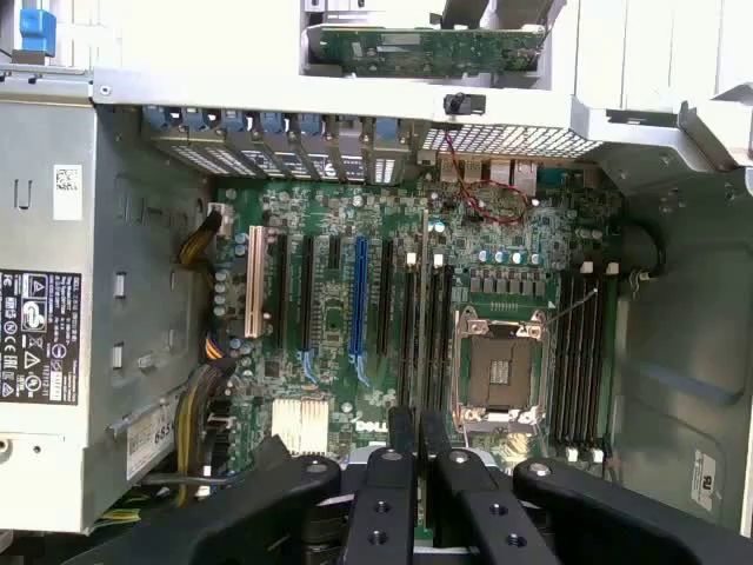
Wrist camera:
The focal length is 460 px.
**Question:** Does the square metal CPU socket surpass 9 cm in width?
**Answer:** no

